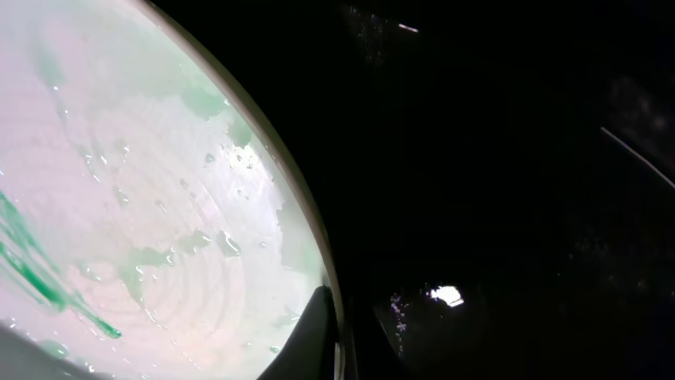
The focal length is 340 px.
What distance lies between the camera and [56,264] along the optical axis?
0.134 metres

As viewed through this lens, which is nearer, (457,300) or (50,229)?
(457,300)

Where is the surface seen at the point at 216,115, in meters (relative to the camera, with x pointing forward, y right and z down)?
(0.086, -0.030, -0.018)

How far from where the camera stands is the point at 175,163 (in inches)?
3.78

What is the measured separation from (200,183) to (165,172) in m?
0.012

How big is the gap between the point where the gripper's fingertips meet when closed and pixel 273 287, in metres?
0.022

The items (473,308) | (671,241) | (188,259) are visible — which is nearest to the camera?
(671,241)

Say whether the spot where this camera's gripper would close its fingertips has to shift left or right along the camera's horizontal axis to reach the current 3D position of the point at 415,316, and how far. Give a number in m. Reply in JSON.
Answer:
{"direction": "right", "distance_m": 0.022}

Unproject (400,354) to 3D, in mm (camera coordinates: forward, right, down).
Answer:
(101, 20, 49)

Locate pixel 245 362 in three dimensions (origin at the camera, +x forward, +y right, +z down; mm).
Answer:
(125, -33, 64)

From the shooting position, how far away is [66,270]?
0.437ft

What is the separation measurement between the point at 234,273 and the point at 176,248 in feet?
0.072

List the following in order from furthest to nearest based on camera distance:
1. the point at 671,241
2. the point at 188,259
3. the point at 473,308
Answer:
the point at 188,259
the point at 473,308
the point at 671,241

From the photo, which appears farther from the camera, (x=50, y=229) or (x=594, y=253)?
(x=50, y=229)

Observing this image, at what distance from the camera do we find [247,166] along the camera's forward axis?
8.9cm

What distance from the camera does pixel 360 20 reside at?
70 millimetres

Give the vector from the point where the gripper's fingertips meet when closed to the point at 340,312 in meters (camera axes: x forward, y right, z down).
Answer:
(-0.007, 0.002, -0.003)

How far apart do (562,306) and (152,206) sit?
4.57 inches

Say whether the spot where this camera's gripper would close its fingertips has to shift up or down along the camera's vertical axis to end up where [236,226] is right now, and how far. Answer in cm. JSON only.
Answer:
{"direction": "up", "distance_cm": 2.4}

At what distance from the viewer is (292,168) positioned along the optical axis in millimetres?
86

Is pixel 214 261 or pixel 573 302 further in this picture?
pixel 214 261

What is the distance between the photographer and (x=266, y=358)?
0.395 ft

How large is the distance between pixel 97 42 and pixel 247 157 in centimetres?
4.9

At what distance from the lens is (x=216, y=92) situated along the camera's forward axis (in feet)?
0.274

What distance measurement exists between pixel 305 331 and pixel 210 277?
5.7 cm

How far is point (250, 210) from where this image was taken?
9.6cm
